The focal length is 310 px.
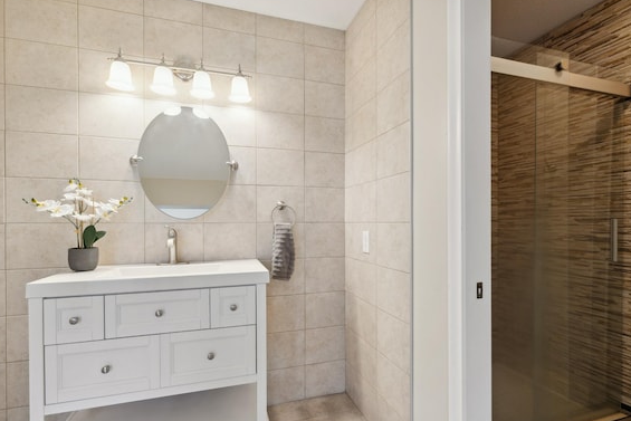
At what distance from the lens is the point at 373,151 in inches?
65.0

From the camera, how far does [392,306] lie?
1.44m

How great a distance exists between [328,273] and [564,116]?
59.7 inches

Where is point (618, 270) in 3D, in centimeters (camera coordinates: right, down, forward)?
(162, 32, 162)

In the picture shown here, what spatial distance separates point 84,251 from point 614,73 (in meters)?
2.88

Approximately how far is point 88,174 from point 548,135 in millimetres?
2342

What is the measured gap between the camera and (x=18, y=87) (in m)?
1.52

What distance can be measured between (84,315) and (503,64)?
2.10m

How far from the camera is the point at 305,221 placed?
1919mm

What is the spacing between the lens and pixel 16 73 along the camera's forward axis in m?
1.52

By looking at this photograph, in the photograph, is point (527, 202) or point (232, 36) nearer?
point (527, 202)

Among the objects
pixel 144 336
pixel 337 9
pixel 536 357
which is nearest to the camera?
pixel 144 336

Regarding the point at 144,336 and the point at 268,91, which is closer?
the point at 144,336

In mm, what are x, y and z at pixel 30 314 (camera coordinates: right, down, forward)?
(-1060, 388, 1128)

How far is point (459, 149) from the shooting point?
1067 millimetres

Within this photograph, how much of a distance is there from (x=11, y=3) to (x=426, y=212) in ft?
7.16

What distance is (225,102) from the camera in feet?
5.97

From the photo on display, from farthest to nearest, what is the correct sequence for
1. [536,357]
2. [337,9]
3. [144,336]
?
1. [337,9]
2. [536,357]
3. [144,336]

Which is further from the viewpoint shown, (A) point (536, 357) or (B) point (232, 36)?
(B) point (232, 36)

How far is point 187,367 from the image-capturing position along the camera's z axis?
1280 mm

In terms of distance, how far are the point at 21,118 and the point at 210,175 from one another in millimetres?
906

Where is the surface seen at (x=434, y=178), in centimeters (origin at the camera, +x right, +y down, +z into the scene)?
(46, -12, 117)

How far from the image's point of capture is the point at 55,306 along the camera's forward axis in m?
1.15
